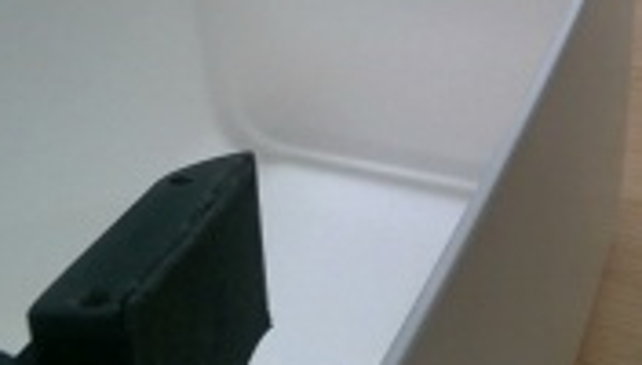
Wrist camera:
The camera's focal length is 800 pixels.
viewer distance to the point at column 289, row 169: 329 millimeters.
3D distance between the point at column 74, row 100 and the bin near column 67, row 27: 24 millimeters.
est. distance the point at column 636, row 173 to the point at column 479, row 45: 82 millimeters.
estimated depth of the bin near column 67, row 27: 277 millimeters.
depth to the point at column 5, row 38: 260 millimeters.
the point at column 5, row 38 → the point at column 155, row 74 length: 60 millimeters.
